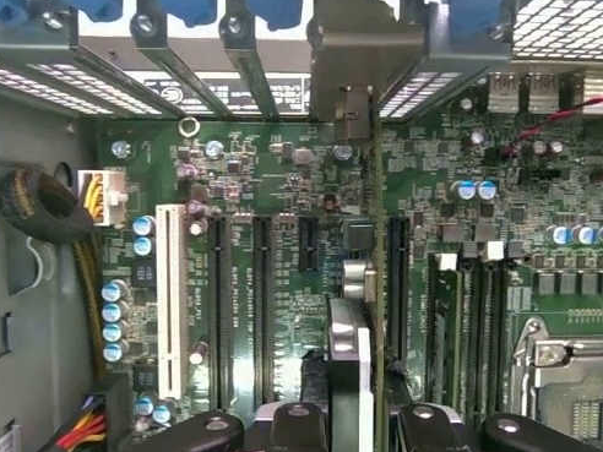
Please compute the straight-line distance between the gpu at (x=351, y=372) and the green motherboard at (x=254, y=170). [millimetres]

116 mm

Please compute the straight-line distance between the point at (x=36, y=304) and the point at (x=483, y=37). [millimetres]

179 mm

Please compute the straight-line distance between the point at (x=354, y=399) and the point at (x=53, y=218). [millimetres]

115 mm

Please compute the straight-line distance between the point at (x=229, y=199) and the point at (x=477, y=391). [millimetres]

149 mm

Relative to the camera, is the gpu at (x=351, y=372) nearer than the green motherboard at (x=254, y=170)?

yes

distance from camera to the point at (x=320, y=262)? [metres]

0.225 m

